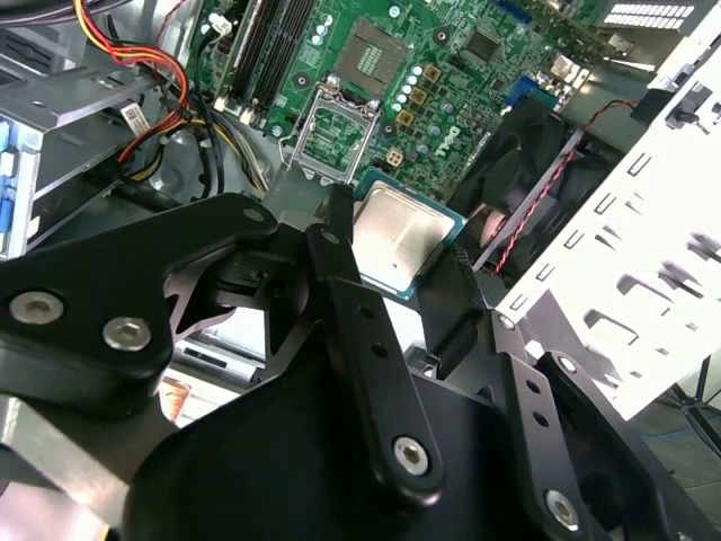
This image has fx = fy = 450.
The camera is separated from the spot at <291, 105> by 13.4 in.
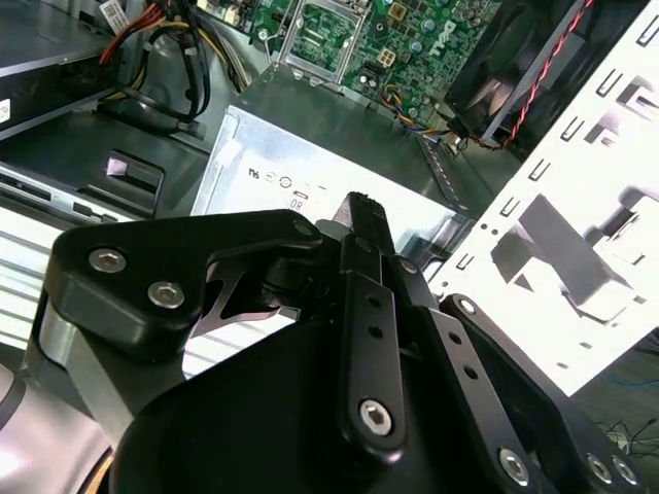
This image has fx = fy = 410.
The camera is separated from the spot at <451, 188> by 10.0 in.
